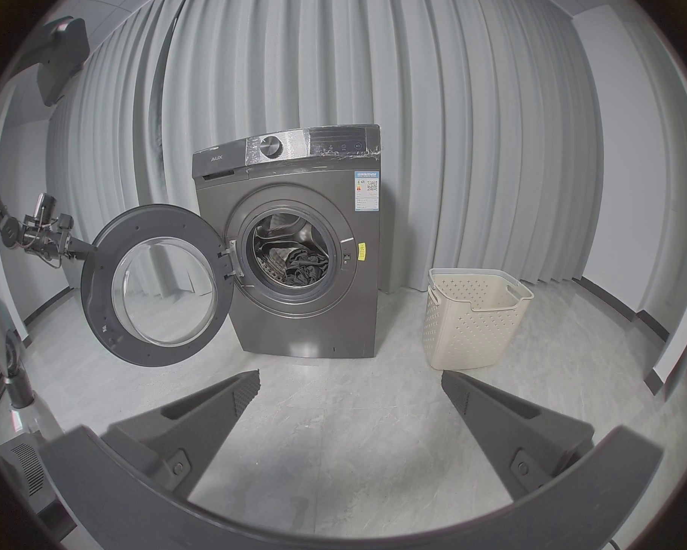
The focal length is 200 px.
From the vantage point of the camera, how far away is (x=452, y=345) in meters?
0.628

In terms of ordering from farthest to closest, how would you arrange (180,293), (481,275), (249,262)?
(180,293)
(481,275)
(249,262)

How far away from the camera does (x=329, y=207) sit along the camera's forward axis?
0.540 metres

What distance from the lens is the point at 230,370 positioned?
2.389 feet

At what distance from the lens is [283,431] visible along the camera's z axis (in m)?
0.513

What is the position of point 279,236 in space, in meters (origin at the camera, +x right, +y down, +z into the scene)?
(-0.296, -0.177, 0.869)

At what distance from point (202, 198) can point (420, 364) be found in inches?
40.08

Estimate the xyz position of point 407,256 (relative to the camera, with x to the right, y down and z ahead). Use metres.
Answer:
(0.412, -0.117, 1.217)

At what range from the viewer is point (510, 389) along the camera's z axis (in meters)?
0.541

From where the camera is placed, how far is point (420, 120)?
85.6cm

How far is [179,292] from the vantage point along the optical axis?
1.350 m

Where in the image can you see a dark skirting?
[625, 308]

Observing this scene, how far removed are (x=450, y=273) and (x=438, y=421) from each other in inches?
22.59

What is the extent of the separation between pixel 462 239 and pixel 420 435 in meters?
1.111

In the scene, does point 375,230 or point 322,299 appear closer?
point 375,230

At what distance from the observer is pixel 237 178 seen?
19.77 inches

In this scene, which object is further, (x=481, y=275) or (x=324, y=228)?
(x=481, y=275)

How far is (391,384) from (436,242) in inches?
34.67
